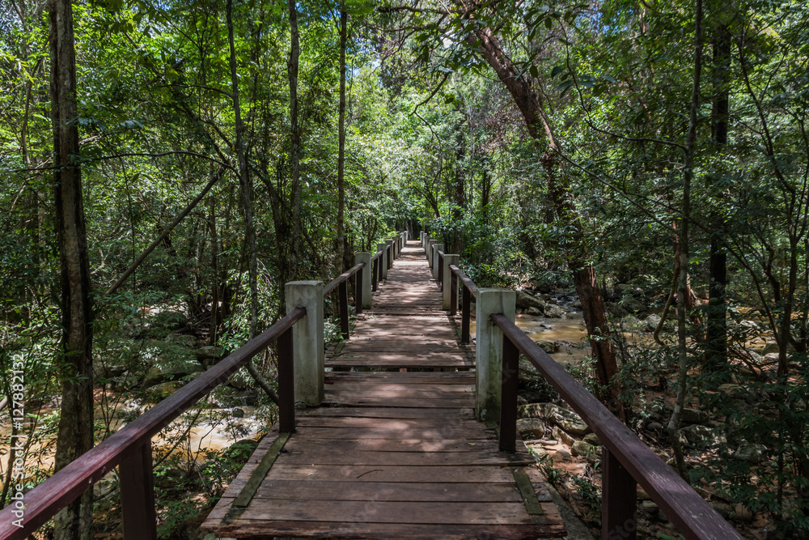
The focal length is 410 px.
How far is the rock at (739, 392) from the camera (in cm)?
395.5
